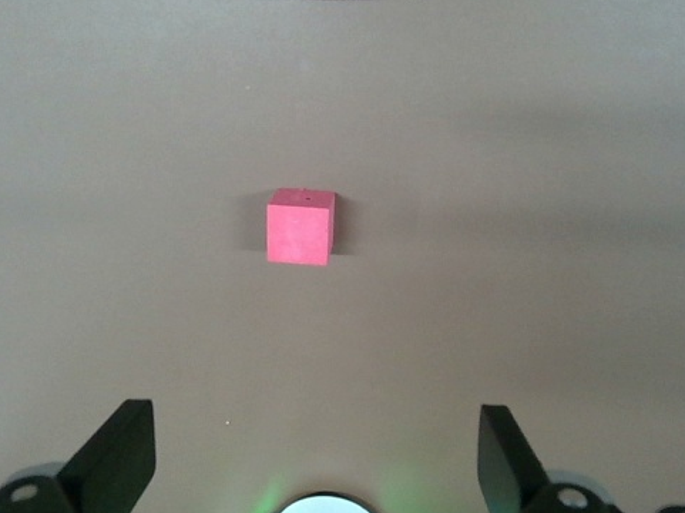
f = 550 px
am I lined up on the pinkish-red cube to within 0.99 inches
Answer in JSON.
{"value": false}
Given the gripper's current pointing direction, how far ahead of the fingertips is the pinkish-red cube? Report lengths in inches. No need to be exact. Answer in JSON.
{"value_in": 14}
